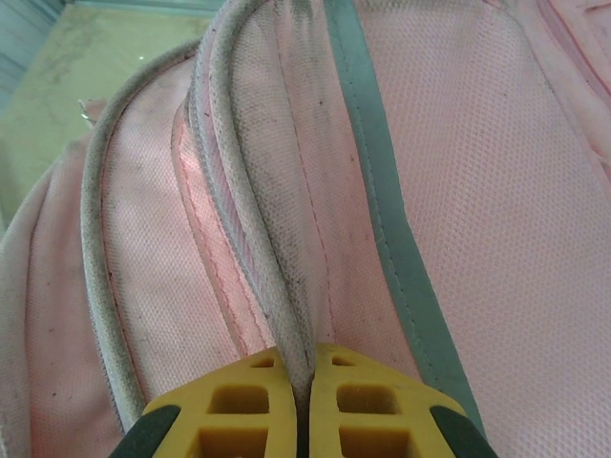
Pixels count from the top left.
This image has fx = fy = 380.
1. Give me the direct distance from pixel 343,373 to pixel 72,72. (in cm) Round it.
Somewhere around 65 cm.
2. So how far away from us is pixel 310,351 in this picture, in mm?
About 74 mm from the camera.
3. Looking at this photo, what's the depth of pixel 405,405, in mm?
That's 64 mm.
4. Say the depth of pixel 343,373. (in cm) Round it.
I'd estimate 7 cm.
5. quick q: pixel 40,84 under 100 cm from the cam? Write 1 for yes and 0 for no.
1
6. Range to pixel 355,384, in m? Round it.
Around 0.07 m.
